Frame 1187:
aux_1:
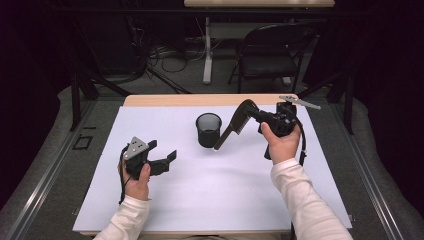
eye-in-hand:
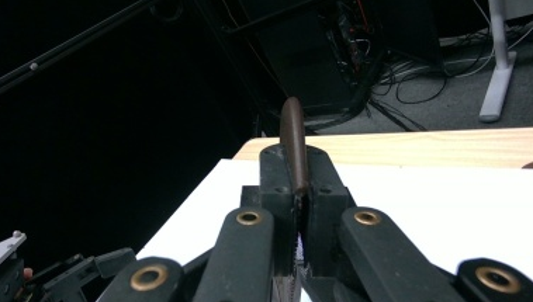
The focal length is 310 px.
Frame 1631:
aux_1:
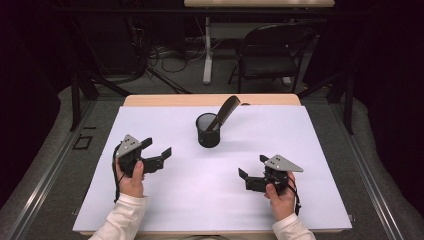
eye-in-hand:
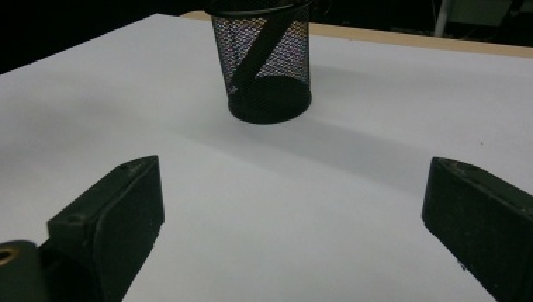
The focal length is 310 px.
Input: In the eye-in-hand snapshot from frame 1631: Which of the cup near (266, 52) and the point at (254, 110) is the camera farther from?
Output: The point at (254, 110) is deeper.
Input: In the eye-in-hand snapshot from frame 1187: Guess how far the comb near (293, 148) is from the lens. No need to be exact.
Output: Looks like 0.10 m.
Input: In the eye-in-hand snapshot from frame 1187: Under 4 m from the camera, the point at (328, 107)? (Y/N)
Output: Y
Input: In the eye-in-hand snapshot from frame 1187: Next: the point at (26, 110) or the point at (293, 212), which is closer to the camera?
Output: The nearer one is the point at (293, 212).
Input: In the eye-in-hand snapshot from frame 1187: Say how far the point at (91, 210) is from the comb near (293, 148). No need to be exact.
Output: approx 1.25 m
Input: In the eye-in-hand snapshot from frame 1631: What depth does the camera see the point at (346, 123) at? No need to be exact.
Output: It's 0.27 m away.
